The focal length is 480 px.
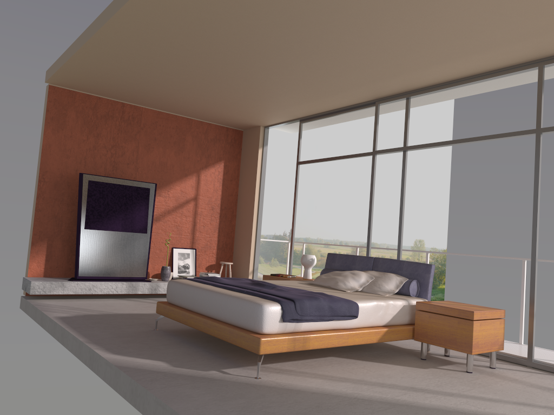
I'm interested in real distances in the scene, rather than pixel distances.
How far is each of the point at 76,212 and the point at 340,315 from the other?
16.1 feet

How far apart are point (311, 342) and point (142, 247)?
14.2 feet

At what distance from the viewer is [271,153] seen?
85.1 feet

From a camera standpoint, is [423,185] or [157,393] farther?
[423,185]

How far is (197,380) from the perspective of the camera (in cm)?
354

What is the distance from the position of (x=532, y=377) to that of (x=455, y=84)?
335cm

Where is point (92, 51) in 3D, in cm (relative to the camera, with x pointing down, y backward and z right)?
(-187, -574, -221)

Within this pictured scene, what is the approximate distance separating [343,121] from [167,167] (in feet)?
10.2

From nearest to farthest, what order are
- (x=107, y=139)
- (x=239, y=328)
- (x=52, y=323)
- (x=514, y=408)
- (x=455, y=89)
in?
1. (x=514, y=408)
2. (x=239, y=328)
3. (x=52, y=323)
4. (x=455, y=89)
5. (x=107, y=139)

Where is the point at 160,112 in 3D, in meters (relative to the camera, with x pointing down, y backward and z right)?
(-1.64, -8.26, -2.00)

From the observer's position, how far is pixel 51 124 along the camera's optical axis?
23.6ft

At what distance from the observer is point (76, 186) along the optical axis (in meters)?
7.40

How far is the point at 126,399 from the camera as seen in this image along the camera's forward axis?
11.4 feet

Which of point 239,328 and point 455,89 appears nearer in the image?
point 239,328

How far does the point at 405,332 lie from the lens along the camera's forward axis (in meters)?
4.77

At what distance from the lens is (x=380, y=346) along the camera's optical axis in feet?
17.3

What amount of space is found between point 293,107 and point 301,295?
3.98m

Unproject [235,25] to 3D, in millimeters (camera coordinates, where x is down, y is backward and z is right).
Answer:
(-1803, -4738, -414)

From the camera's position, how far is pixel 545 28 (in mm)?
4342

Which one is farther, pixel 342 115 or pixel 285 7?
pixel 342 115

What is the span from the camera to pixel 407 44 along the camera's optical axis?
16.0 feet

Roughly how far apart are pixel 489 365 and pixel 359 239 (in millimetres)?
20919

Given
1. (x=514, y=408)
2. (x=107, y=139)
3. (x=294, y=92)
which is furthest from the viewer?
(x=107, y=139)
